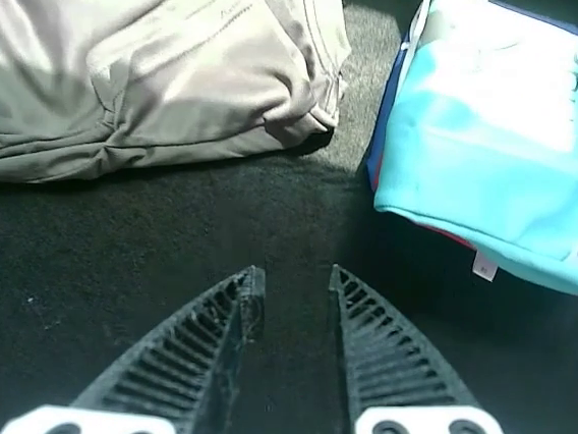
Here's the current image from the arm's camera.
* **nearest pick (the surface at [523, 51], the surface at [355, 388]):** surface at [355, 388]
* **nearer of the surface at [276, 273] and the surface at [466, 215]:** surface at [466, 215]
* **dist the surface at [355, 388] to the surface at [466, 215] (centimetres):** 17
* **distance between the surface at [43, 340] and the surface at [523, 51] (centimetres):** 34
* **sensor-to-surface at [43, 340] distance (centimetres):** 29
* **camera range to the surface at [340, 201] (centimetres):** 32
